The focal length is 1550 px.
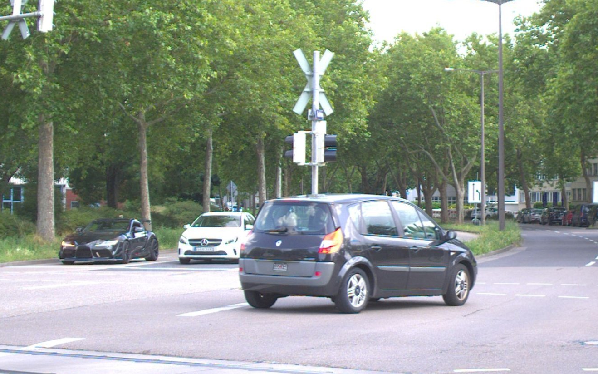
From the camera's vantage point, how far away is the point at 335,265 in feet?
66.2

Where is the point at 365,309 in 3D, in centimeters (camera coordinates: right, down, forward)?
(93, 170, 2168)

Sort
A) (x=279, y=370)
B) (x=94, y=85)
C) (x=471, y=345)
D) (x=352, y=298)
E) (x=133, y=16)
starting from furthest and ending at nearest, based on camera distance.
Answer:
(x=94, y=85), (x=133, y=16), (x=352, y=298), (x=471, y=345), (x=279, y=370)

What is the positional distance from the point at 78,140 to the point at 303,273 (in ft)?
130

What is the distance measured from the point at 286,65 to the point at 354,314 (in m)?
44.4

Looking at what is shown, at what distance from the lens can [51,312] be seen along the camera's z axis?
67.4 feet

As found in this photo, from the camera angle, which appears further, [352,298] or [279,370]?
[352,298]

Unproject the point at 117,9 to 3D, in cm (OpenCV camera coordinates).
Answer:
(-552, -535, 4754)

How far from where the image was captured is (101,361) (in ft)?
48.5

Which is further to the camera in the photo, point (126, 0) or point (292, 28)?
point (292, 28)

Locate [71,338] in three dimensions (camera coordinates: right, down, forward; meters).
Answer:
(-2.48, 1.65, 17.09)

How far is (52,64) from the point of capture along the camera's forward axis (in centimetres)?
4735

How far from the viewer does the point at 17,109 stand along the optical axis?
56.9 metres

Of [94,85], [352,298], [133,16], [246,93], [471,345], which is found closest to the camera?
[471,345]

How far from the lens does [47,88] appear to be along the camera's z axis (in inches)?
1934

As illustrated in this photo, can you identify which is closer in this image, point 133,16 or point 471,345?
point 471,345

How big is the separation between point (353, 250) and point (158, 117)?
44709 mm

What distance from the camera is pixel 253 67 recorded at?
2502 inches

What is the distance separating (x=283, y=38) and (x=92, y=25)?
55.8ft

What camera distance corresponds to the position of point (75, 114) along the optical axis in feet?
167

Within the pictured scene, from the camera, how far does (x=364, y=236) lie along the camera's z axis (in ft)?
67.2

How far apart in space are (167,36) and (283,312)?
1233 inches

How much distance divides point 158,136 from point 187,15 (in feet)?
59.5
